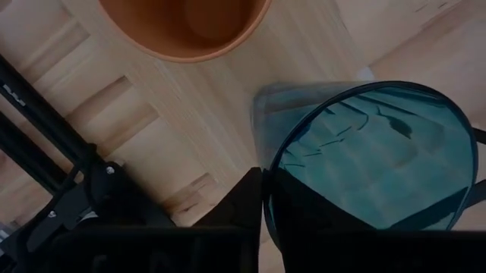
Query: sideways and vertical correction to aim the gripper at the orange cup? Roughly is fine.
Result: The move is 1 inch left and 3 inches up.
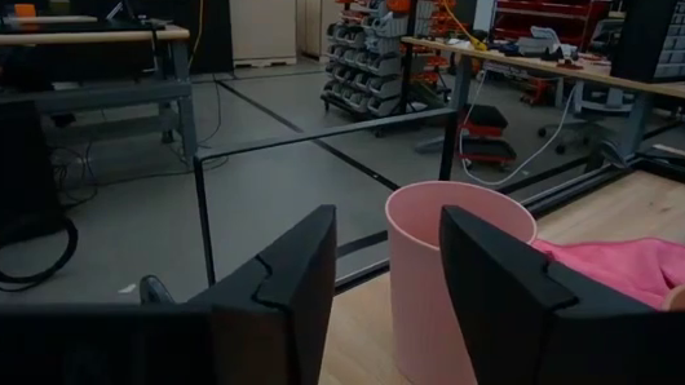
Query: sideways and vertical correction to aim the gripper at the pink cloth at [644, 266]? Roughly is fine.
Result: The move is 11 inches right and 8 inches down.
